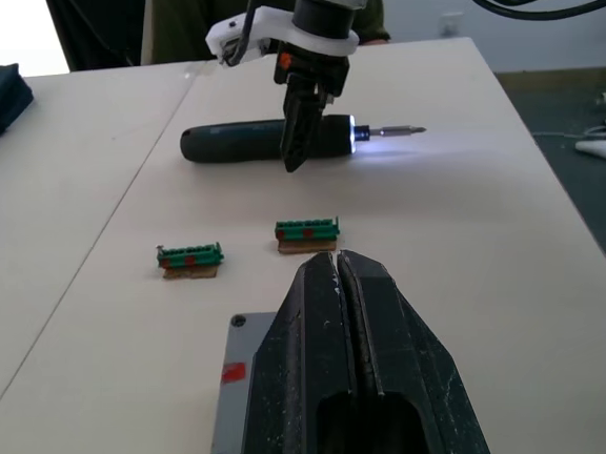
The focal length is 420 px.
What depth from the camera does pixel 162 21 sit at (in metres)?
0.86

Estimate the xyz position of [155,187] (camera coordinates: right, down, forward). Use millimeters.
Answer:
(-135, -36, 372)

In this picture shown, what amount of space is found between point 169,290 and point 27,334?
9.7 centimetres

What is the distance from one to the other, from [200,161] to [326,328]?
34.4cm

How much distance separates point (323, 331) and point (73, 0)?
1325 millimetres

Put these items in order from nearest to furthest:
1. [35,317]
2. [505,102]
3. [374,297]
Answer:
1. [374,297]
2. [35,317]
3. [505,102]

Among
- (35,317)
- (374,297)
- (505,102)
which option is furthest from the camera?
(505,102)

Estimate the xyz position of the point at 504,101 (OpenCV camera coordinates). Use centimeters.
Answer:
(20.2, -12.6, 41.4)

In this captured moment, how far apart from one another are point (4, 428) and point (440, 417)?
0.849 ft

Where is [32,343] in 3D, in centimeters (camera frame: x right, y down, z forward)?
(-17.6, 7.6, 25.9)

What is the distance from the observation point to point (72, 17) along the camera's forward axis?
117.9 centimetres

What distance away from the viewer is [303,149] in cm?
33.7

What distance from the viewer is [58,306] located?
0.920ft

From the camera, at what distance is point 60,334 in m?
0.26

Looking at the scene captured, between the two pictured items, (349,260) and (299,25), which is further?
(299,25)

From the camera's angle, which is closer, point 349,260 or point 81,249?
point 349,260

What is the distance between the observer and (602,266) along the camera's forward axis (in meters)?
0.26

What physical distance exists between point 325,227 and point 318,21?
0.461 ft

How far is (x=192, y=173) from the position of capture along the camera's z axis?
0.38 meters

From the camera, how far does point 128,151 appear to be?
0.43 meters

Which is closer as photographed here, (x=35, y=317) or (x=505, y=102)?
(x=35, y=317)

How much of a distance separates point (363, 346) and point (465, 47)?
557 millimetres

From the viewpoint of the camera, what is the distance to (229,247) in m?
0.30
